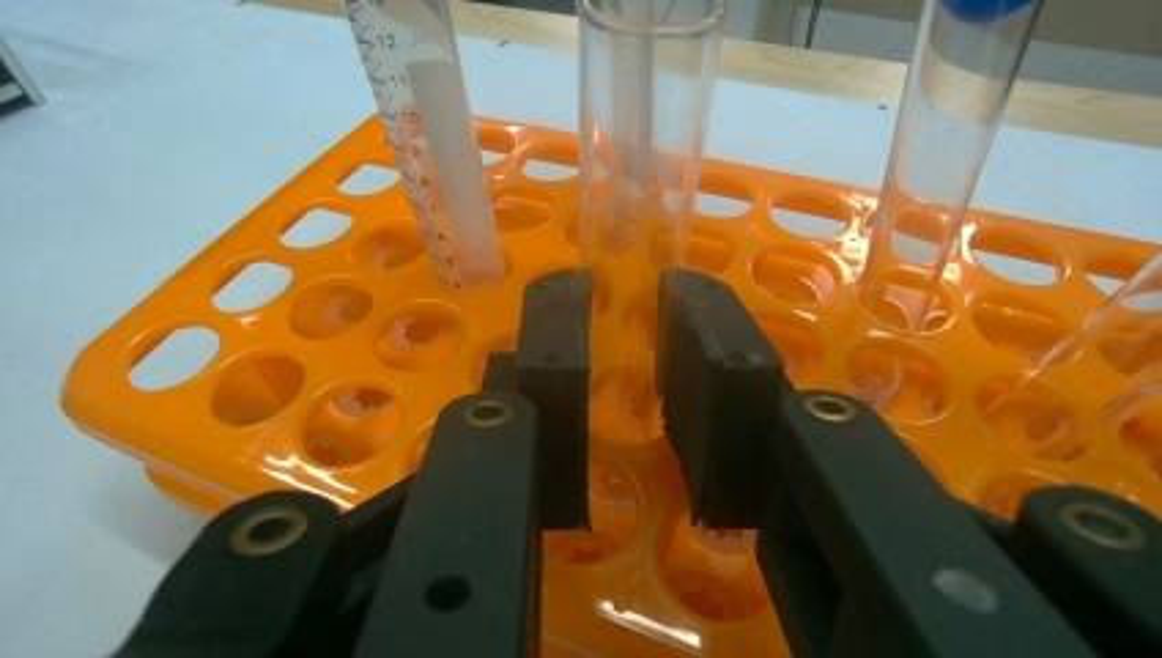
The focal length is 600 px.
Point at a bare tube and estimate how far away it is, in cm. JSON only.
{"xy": [974, 31], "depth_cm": 7.9}
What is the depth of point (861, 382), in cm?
11.5
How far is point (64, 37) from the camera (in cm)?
35.7
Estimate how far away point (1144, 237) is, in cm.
20.6
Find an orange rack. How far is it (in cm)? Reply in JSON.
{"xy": [275, 374], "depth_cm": 11.8}
